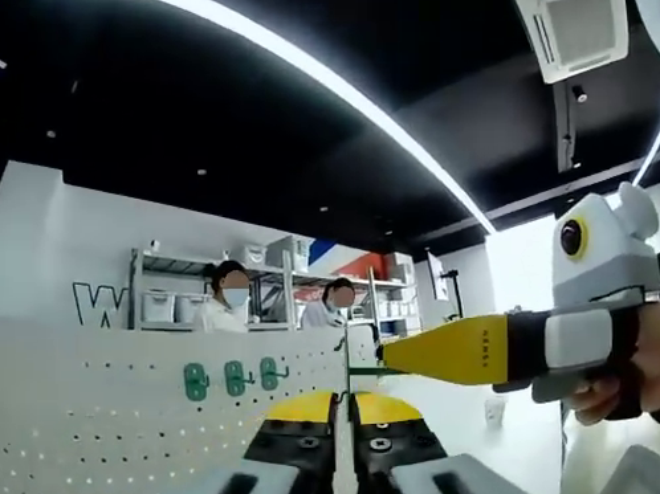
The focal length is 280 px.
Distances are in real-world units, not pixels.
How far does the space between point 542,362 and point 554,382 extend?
19 millimetres

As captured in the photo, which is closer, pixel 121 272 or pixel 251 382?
pixel 251 382

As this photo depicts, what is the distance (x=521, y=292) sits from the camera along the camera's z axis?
14.687 feet

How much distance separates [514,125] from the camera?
99.61 inches

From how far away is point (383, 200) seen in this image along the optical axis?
3981 mm

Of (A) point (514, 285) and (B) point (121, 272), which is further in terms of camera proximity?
(A) point (514, 285)

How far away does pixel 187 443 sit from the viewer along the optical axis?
0.223m

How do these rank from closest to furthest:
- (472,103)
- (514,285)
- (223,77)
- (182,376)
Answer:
(182,376) → (223,77) → (472,103) → (514,285)

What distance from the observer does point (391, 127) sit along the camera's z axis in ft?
6.585

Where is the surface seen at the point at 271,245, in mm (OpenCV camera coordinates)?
(-682, -18, 3206)

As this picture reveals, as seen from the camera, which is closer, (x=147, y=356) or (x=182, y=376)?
(x=147, y=356)

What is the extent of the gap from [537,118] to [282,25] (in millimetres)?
2878

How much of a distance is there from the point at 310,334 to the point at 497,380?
352 millimetres

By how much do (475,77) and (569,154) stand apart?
8.009ft

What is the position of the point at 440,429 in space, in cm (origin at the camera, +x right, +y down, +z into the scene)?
(34.3, 56.8, 69.1)

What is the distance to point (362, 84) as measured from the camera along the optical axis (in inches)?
82.56

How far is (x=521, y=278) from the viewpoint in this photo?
178.72 inches

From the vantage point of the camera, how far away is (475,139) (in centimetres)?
281.9

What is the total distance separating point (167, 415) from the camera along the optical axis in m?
0.221

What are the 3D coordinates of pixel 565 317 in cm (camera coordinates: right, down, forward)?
(8.6, 2.5, 7.3)

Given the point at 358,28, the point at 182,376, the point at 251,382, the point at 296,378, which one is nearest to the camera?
the point at 182,376

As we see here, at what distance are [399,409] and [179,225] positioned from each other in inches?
121.14

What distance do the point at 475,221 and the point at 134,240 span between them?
17.880 feet
